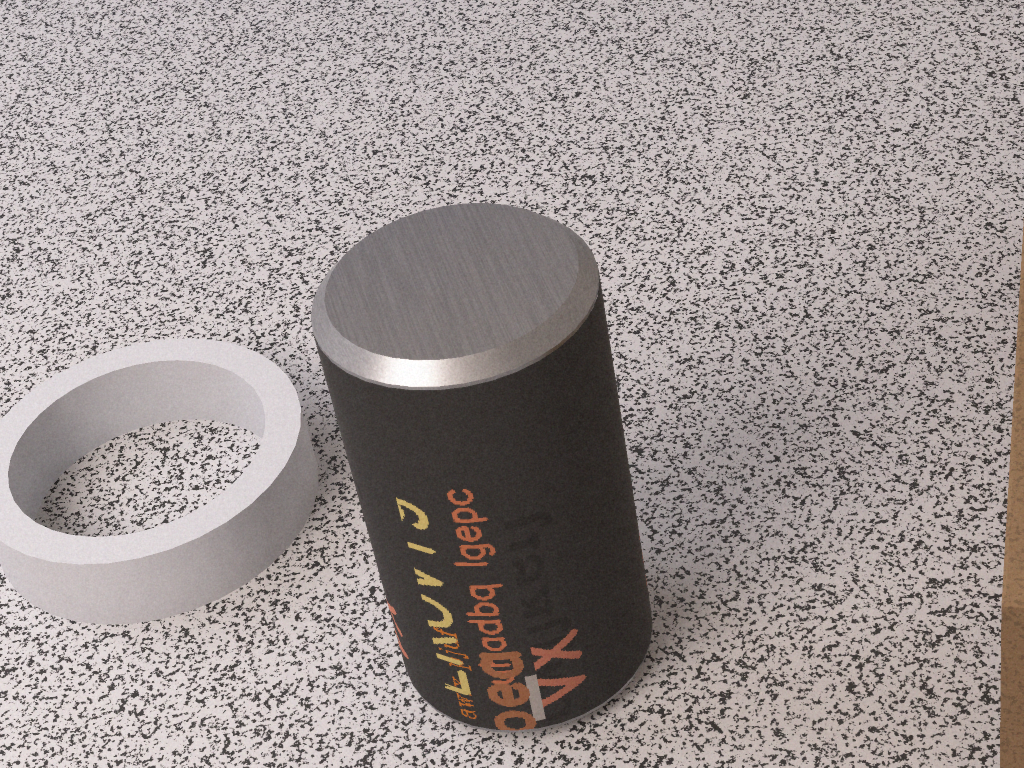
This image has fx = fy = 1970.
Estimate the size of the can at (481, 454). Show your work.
Actual size ≈ 13.3 cm
Endpoints: (440, 207), (527, 731)
Size in pixels = √((527 - 440)² + (731 - 207)²) = 531 px
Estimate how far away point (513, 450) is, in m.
0.433
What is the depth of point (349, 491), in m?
0.577
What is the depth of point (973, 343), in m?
0.585
